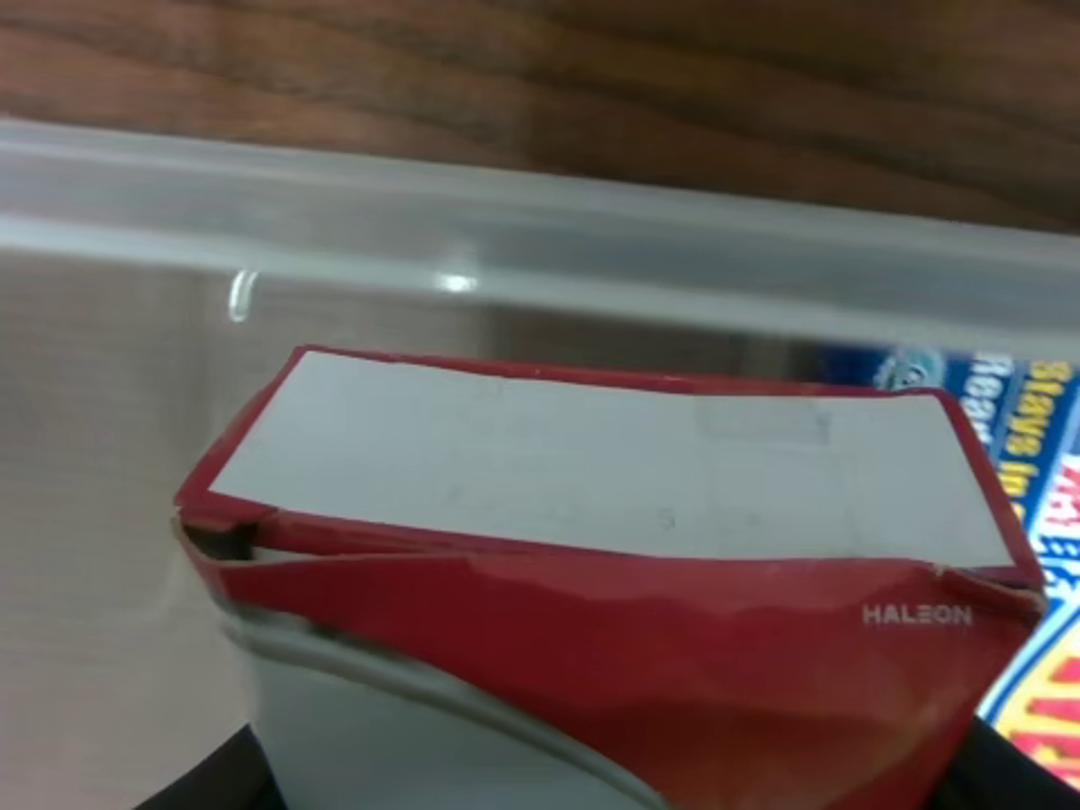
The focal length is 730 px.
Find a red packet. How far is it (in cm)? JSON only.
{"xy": [601, 588], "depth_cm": 5.7}
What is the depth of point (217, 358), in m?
0.146
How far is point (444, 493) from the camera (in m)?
0.061
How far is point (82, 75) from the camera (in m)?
0.129
